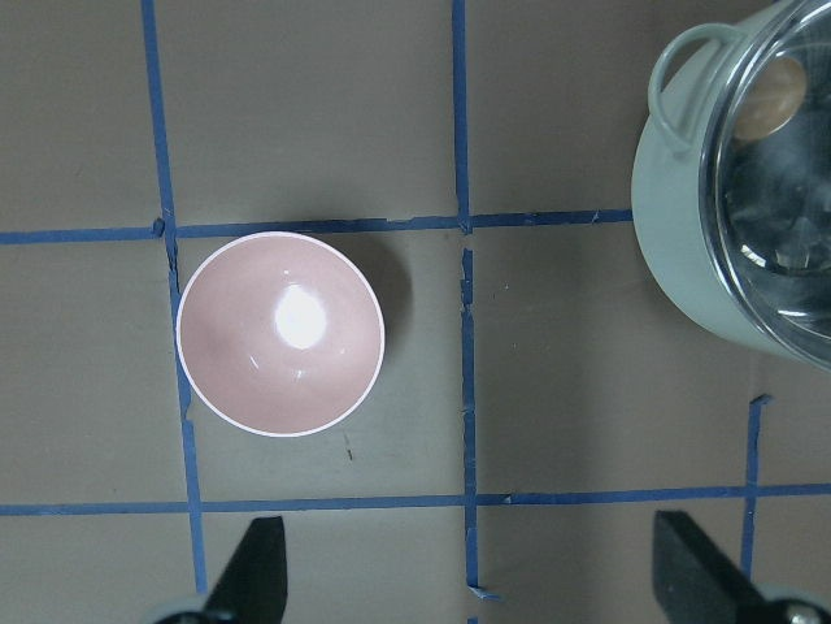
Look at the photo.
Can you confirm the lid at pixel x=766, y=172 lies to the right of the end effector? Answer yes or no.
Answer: yes
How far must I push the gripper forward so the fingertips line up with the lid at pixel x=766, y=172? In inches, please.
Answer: approx. 11.1 in
